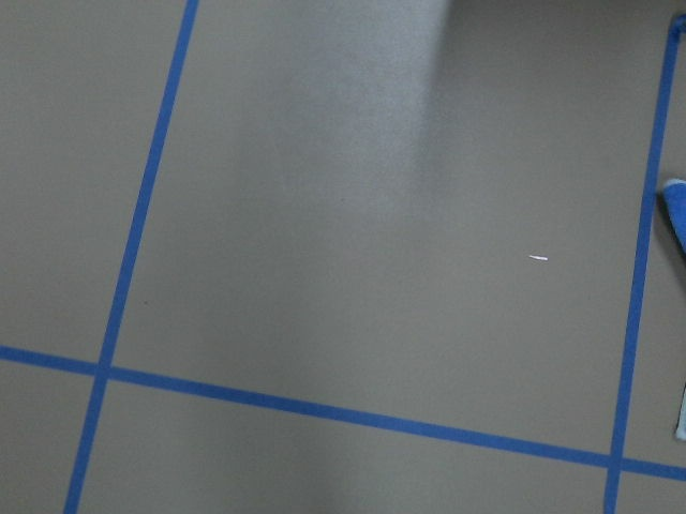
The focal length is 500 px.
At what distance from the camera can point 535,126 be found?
409mm

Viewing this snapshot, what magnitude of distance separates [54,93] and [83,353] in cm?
21.3

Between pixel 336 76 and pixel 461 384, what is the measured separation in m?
0.269

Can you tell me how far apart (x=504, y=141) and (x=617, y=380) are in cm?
21.1

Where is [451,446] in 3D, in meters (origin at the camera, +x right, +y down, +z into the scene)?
(0.083, 0.147, 0.382)

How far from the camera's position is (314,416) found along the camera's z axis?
382 millimetres

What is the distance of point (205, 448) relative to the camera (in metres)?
0.378

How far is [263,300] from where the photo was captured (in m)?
0.391

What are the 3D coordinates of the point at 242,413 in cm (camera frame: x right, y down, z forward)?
(-7.8, 12.2, 38.2)

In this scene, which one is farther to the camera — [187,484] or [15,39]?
[15,39]

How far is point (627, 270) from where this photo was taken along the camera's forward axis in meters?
0.399

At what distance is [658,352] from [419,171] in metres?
0.238

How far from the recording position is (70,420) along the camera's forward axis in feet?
1.241

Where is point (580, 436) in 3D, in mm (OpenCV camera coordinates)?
(183, 141, 385)

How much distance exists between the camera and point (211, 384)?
383mm

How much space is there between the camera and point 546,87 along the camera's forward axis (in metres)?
0.413

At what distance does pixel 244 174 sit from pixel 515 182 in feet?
0.721

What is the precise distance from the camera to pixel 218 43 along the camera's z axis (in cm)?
41.2

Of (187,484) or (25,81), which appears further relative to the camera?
(25,81)

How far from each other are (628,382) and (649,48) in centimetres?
28.0

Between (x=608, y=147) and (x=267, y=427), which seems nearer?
(x=267, y=427)
